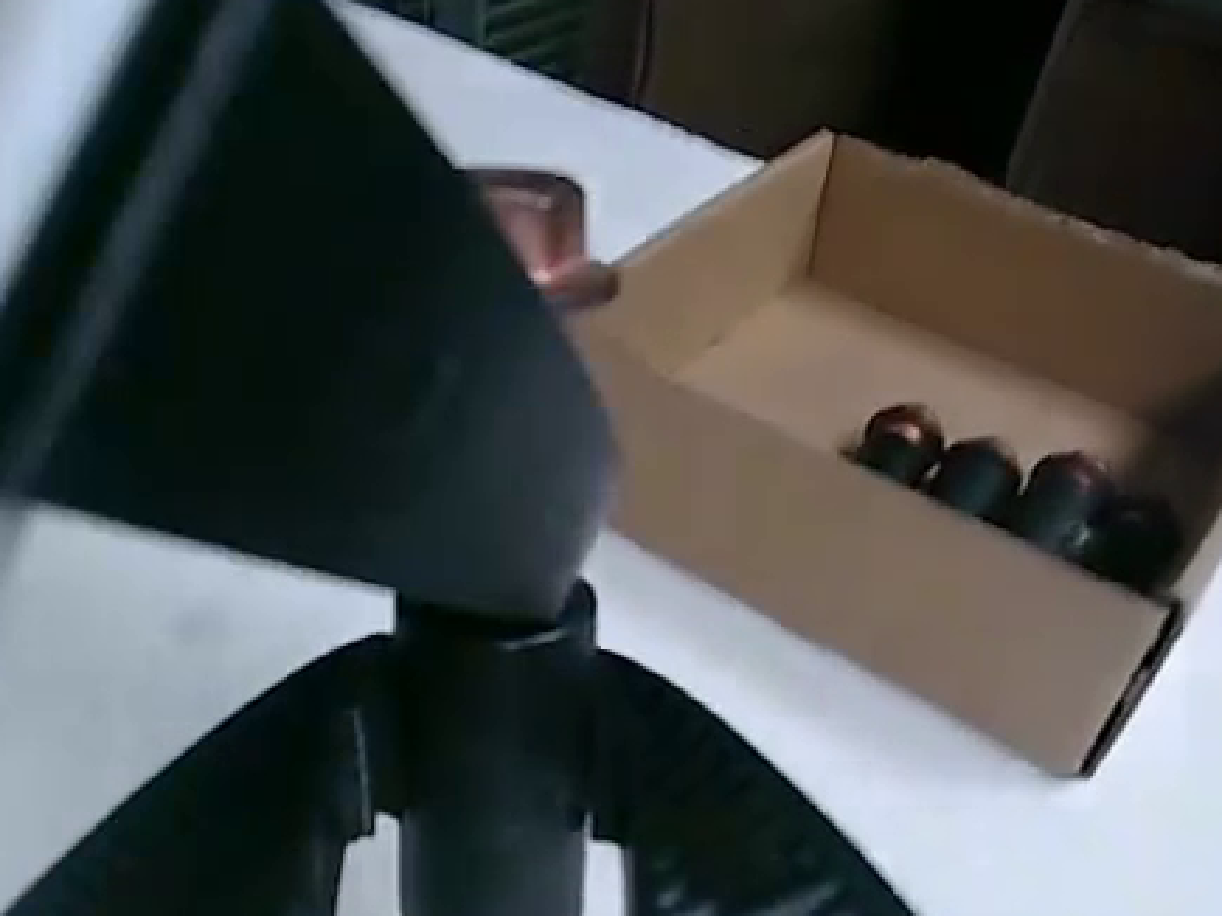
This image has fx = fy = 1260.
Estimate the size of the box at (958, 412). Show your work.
Actual size ≈ 15.6 cm
Edge pixels: (649, 242), (1218, 555)
Size in pixels = √((1218 − 649)² + (555 − 242)²) = 649 px
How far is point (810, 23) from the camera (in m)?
1.38
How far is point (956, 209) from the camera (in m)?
0.39
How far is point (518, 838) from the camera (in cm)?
13.3
